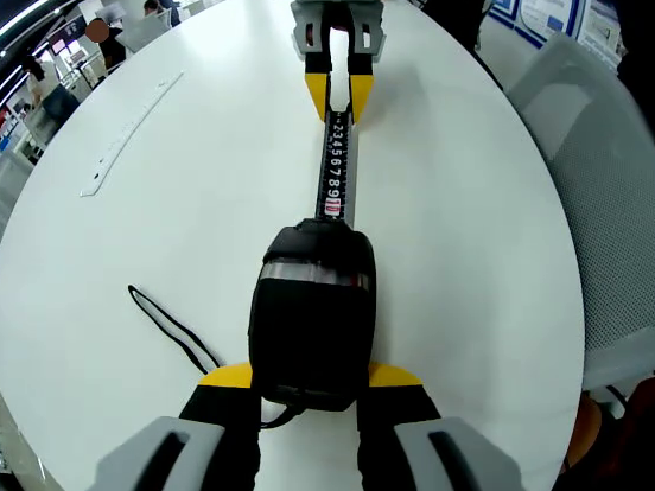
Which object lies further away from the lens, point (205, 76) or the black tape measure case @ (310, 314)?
point (205, 76)

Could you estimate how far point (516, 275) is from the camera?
160 mm

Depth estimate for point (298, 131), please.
230 mm

